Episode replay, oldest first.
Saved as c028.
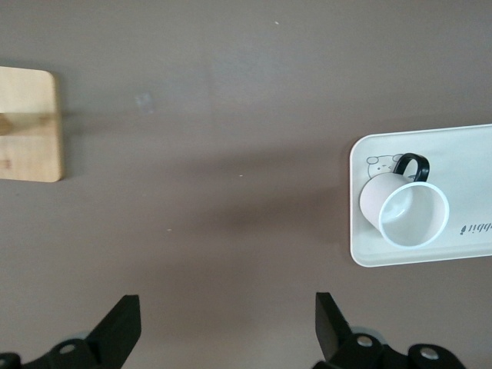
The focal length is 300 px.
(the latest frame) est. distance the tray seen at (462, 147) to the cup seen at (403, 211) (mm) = 130
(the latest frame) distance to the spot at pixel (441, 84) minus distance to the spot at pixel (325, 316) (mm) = 303
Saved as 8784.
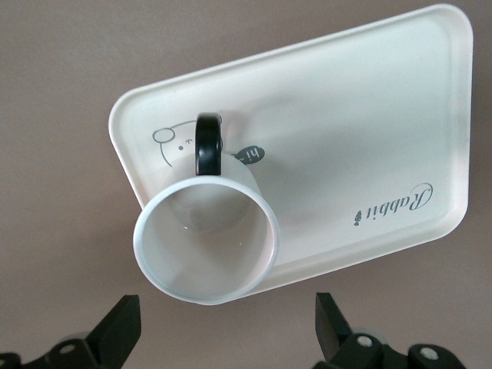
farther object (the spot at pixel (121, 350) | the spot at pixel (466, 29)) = spot at pixel (466, 29)
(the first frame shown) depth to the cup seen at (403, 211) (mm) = 477
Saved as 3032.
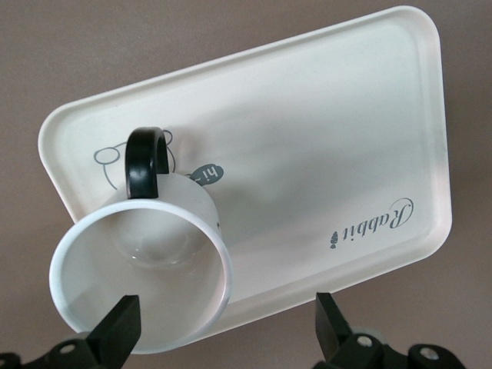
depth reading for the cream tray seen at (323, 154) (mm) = 247
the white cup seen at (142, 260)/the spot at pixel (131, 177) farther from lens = white cup seen at (142, 260)
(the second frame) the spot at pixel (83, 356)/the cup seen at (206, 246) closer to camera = spot at pixel (83, 356)
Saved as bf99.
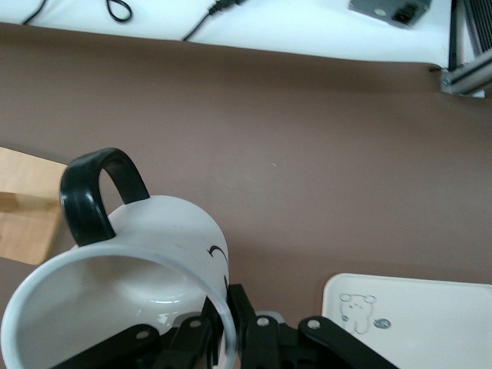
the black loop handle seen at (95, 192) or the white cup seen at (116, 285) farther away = white cup
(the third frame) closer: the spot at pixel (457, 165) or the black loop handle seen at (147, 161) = black loop handle seen at (147, 161)
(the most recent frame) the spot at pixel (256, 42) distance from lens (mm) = 510
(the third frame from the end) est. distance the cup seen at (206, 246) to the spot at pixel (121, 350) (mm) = 143
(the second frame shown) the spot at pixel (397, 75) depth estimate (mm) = 255
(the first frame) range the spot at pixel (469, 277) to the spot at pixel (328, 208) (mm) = 287
